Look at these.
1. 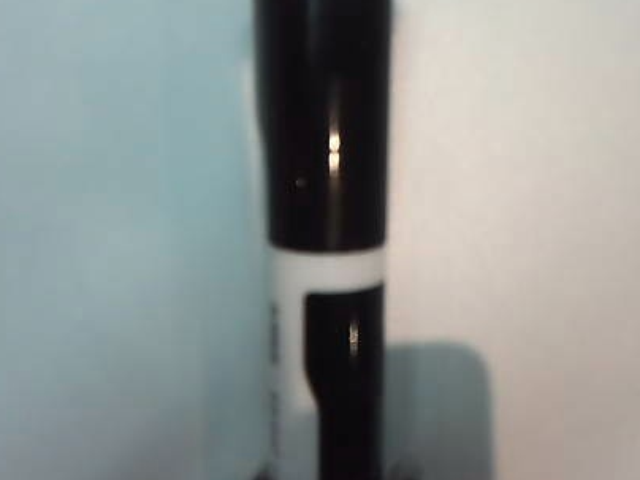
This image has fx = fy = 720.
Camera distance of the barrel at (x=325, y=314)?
The barrel at (x=325, y=314) appears at a camera distance of 8.4 cm.
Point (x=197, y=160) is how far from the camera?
Point (x=197, y=160) is at a depth of 9.0 cm.
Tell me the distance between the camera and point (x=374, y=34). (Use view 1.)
The estimated depth of point (x=374, y=34) from the camera is 7.7 cm.
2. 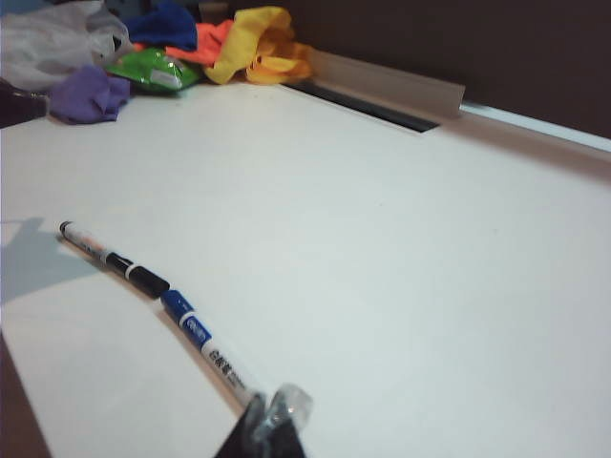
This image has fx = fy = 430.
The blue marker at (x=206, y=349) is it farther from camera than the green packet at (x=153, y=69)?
No
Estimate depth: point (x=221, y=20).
Looking through the camera, point (x=221, y=20) is about 108.7 cm away.
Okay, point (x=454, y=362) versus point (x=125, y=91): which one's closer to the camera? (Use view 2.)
The nearer to the camera, of point (x=454, y=362) and point (x=125, y=91), is point (x=454, y=362).
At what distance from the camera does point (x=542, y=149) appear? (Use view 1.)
The scene depth at point (x=542, y=149) is 9.1 cm.
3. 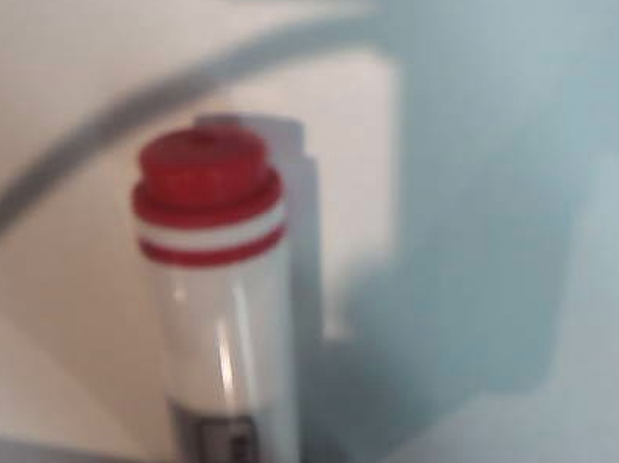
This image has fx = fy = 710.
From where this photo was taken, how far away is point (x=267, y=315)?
From the viewpoint of this photo, point (x=267, y=315) is 7.5 cm away.
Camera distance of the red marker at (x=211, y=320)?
The z-distance from the camera to the red marker at (x=211, y=320) is 7.3 cm.
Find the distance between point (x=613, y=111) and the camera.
The z-distance from the camera to point (x=613, y=111) is 7.1 cm.
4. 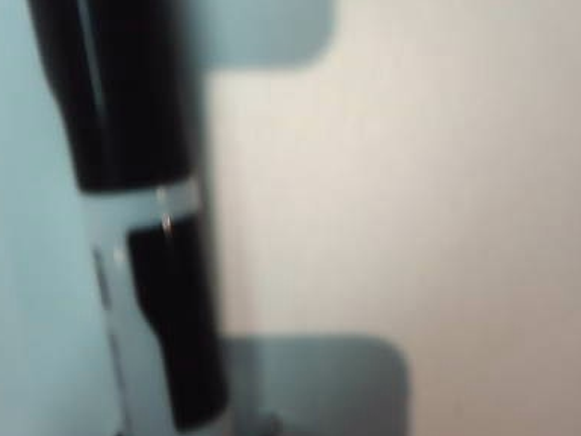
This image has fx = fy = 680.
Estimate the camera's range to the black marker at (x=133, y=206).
From the lens, the black marker at (x=133, y=206) is about 8.2 cm away.
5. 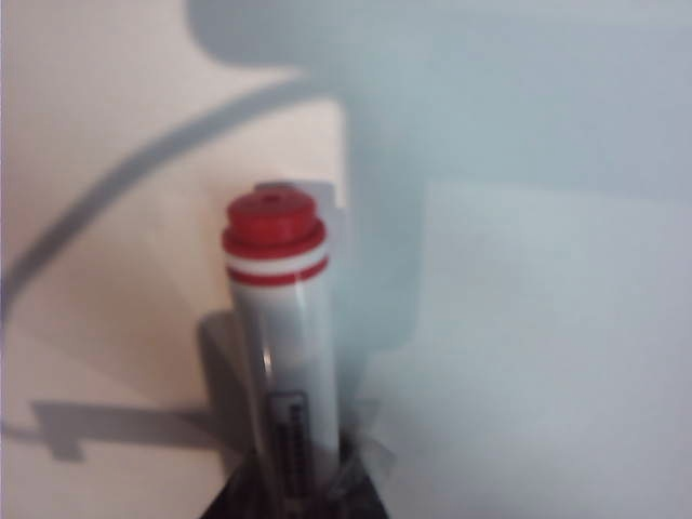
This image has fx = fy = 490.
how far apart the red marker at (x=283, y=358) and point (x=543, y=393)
The real-world distance between the red marker at (x=283, y=358) and point (x=543, y=393) is approximately 5.2 cm.
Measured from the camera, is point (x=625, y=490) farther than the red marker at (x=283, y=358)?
Yes
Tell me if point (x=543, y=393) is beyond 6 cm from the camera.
Yes
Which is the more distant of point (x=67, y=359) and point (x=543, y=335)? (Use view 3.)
Looking at point (x=67, y=359) and point (x=543, y=335), the one further back is point (x=67, y=359).
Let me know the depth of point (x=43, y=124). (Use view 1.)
In camera coordinates, point (x=43, y=124) has a depth of 8.9 cm.
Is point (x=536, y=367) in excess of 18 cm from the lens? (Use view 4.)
No
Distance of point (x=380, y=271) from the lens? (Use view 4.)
The scene depth at point (x=380, y=271) is 9.9 cm.
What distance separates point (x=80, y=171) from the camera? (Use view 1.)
The camera's distance to point (x=80, y=171) comes out to 9.0 cm.
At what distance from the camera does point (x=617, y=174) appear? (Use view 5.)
Point (x=617, y=174) sits 7.4 cm from the camera.
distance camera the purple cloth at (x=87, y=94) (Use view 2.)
The range from the camera to the purple cloth at (x=87, y=94) is 68.4 cm.
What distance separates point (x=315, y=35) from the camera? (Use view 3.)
The camera's distance to point (x=315, y=35) comes out to 7.4 cm.
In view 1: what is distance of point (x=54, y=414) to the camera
Point (x=54, y=414) sits 9.9 cm from the camera.
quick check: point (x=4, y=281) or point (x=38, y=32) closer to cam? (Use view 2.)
Of point (x=4, y=281) and point (x=38, y=32), nearest the camera position is point (x=4, y=281).
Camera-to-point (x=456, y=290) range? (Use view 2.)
Relative to the camera, point (x=456, y=290) sits at a depth of 35.7 cm.
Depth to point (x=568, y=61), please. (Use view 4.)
Judging by eye, point (x=568, y=61) is 9.3 cm from the camera.
